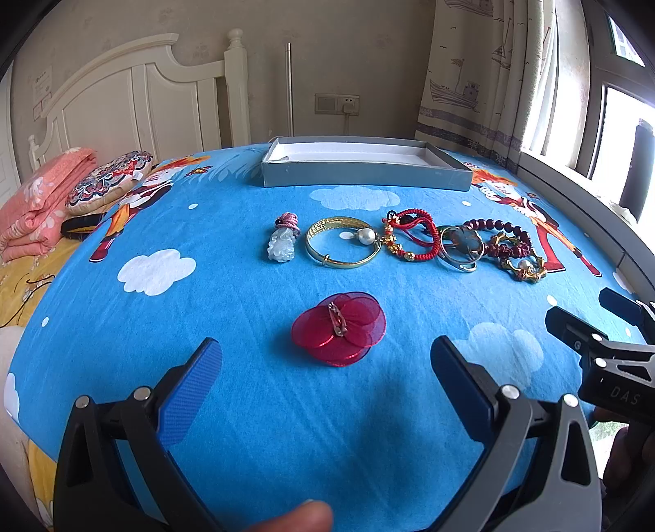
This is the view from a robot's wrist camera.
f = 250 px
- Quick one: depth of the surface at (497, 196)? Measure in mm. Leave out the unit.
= 319
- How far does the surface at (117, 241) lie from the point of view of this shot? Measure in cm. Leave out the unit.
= 22.1
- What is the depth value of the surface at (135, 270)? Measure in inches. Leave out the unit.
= 7.2
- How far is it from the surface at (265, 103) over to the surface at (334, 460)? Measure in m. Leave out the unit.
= 1.071
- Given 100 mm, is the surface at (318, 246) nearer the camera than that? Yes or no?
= no
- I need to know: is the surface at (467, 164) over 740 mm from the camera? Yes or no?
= no
